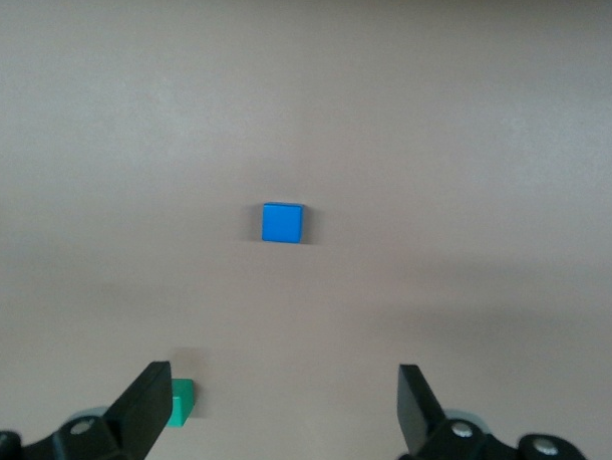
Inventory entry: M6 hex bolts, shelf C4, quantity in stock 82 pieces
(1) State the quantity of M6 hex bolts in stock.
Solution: There are 82 pieces of M6 hex bolts in stock.
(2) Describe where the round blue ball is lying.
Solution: The blue object is a cube rather than a ball, and it lies on the plain pale surface near the middle of the view.
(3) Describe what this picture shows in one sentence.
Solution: Two small cubes, one blue and one teal green, rest on a plain greyish-beige surface, with two black gripper fingers reaching in from the bottom corners.
(4) Tell me the distance from the viewpoint to point column 368, row 262. A rough figure will do.
Solution: 57 centimetres.
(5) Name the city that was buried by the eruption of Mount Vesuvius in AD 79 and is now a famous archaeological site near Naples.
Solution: The city was Pompeii.
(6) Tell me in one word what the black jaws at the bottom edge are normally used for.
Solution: Gripping
(7) what is distance of point column 492, row 384 to the camera
A rough figure will do.
Solution: 59 centimetres or so.
